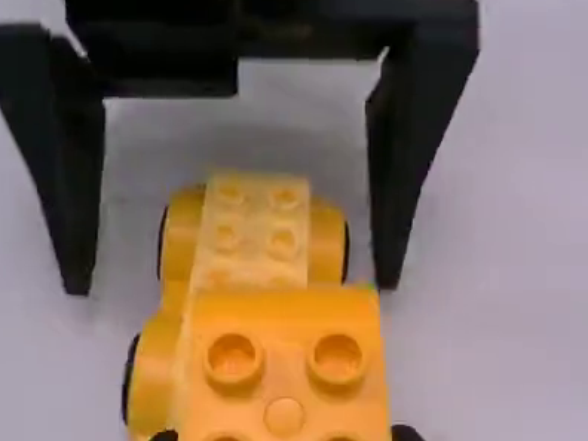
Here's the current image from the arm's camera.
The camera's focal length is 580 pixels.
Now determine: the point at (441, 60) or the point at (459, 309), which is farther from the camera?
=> point at (459, 309)
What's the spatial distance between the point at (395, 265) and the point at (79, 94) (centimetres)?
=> 11.2
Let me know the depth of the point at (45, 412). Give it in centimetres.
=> 16.8
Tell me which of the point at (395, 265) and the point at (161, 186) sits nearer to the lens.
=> point at (395, 265)
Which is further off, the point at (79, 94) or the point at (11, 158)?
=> point at (11, 158)
